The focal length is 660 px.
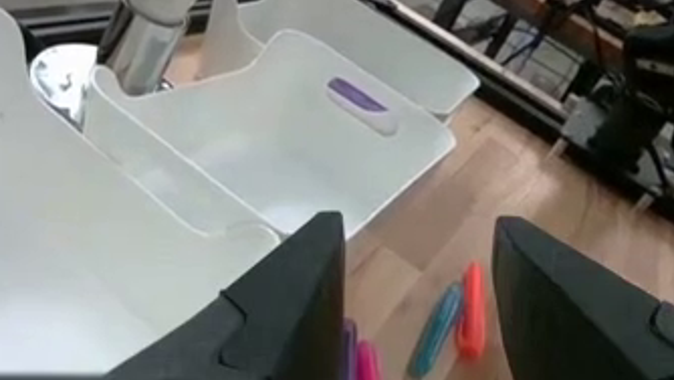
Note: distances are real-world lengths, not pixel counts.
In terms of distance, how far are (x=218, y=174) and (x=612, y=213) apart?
0.419 meters

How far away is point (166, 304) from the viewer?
28.9 cm

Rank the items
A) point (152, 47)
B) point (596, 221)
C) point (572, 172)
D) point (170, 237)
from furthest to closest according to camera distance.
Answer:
point (572, 172) → point (596, 221) → point (152, 47) → point (170, 237)

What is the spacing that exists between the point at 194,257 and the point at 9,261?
88 mm

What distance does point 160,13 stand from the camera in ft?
1.127

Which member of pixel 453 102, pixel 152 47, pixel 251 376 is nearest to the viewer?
pixel 251 376

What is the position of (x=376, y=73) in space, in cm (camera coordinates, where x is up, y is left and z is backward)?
(10.2, -3.5, -56.6)

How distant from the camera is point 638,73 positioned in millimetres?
535

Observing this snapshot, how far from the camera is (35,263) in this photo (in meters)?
0.299

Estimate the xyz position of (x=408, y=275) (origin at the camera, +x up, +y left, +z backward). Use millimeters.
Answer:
(-53, -45, -413)

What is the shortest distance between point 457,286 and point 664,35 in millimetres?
264

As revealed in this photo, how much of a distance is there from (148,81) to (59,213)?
0.086 meters

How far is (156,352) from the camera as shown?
64 mm

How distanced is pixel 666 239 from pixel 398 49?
343 millimetres

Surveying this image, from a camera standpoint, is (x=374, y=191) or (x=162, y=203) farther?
(x=374, y=191)

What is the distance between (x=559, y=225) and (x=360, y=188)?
0.723 ft

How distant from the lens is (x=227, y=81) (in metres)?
0.395

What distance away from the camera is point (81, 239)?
0.304m

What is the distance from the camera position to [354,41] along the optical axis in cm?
56.3

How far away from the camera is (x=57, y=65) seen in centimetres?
37.5

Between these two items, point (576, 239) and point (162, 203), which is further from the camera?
point (576, 239)

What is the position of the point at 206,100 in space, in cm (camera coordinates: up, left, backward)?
(5.3, 7.6, -38.4)
